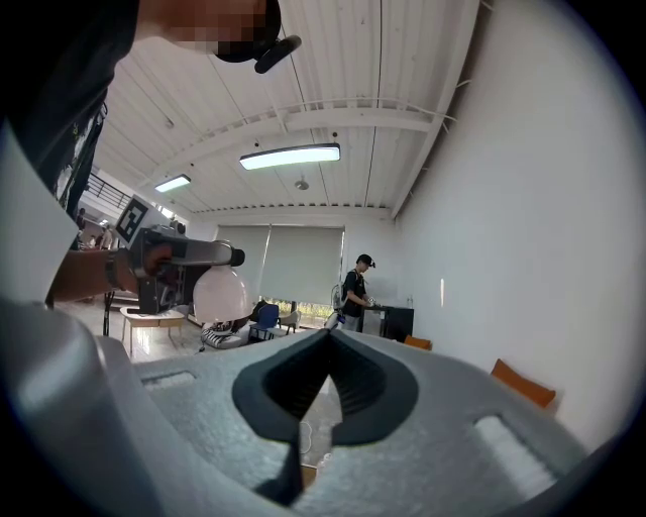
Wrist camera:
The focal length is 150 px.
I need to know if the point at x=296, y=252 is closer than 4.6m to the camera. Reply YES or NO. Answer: YES.
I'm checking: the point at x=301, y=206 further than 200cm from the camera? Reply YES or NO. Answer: YES.
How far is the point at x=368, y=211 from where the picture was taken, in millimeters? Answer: The depth is 3213mm.
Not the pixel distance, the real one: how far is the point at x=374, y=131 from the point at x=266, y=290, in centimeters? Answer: They're about 368.7cm apart.
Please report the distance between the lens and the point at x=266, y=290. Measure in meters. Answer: Around 3.476m.
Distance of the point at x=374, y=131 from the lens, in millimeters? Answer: Approximately 1508mm.
